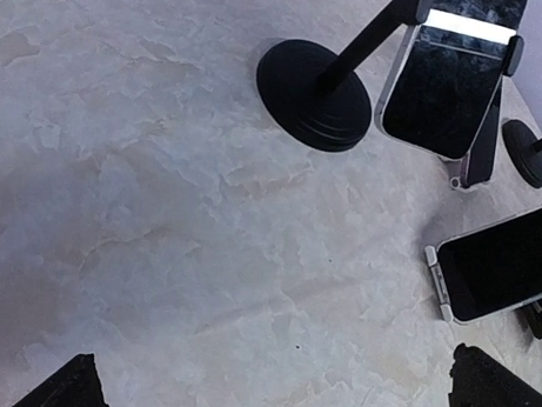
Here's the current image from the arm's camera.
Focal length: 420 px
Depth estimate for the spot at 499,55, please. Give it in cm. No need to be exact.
About 20 cm from the camera.
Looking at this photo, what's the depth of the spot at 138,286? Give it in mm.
Close to 224 mm.
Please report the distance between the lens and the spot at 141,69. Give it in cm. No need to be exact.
Depth: 28 cm.
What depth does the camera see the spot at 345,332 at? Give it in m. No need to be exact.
Its depth is about 0.28 m.
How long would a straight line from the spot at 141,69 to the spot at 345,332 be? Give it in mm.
My estimate is 236 mm.
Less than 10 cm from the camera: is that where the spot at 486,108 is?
no
